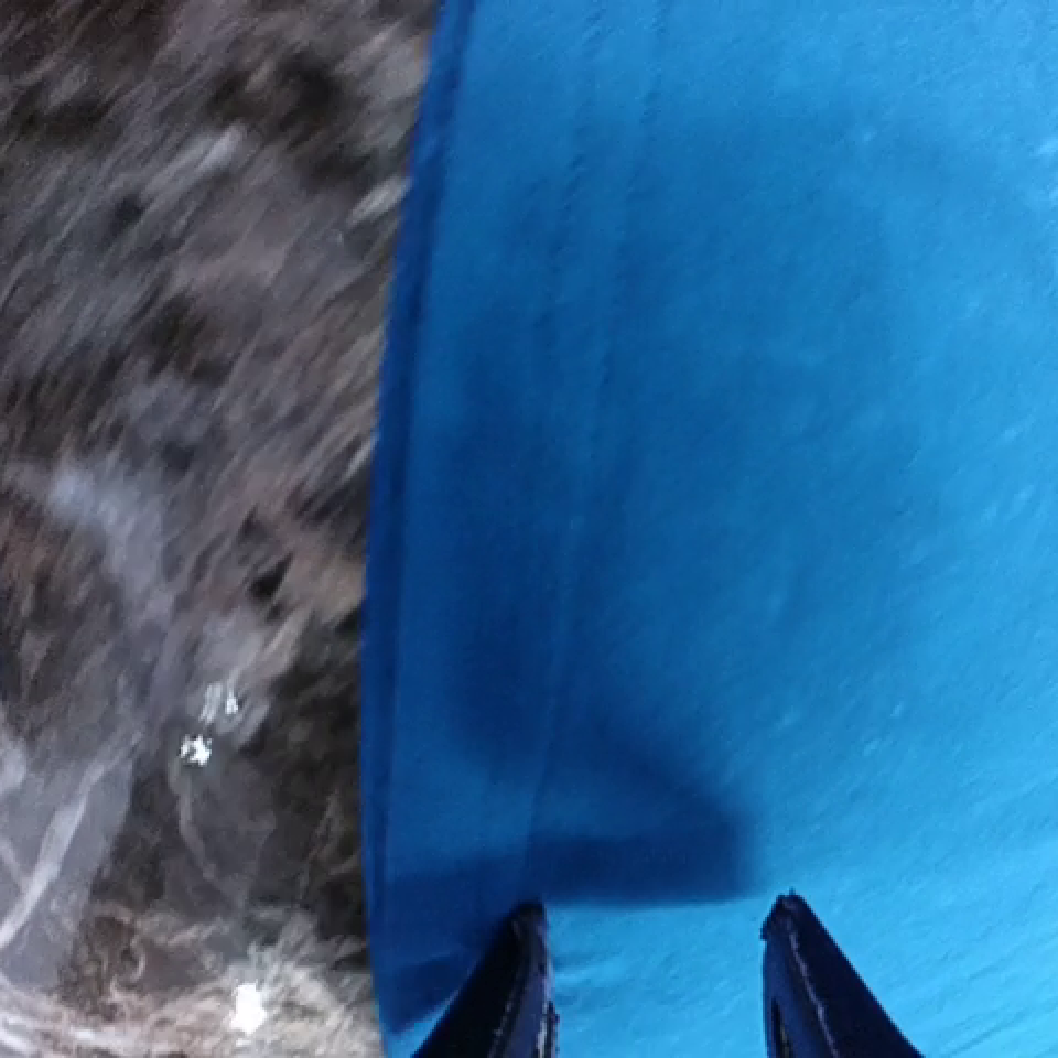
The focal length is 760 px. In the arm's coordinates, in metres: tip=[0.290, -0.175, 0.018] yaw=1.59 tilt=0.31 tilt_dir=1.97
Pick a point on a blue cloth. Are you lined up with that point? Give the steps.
Blue cloth: pixel (869, 527)
Going straight down, the gripper lands at: (656, 924)
Error right in the image ≈ 0.025 m
Error up in the image ≈ 0.055 m
Image right, in the arm's axes = (cos(yaw), sin(yaw)) = (cos(1.59), sin(1.59)) = (-0.019, 1.000)
Image up, in the arm's axes = (-sin(yaw), cos(yaw)) = (-1.000, -0.019)
Move = error right · image right + error up · image up = 0.025 · (-0.019, 1.000) + 0.055 · (-1.000, -0.019) = (-0.055, 0.024) m
New position = tip + move = (0.290, -0.175) + (-0.055, 0.024) = (0.235, -0.151) m
Length of the move = √((-0.055)² + 0.024²) = 0.060 m
Lined up (within 0.02 m)? 0.060 ≥ 0.02, so no
